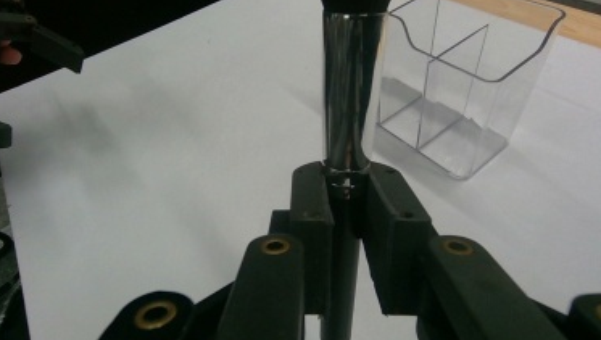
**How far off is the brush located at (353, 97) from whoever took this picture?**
Looks like 0.083 m.

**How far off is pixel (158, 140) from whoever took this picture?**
Looks like 0.329 m.

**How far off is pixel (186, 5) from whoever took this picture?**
Looks like 0.713 m.

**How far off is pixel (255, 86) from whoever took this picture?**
Looks like 0.360 m.

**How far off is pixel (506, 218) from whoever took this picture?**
Looks like 0.223 m.

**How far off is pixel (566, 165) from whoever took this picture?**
Looks like 0.242 m.

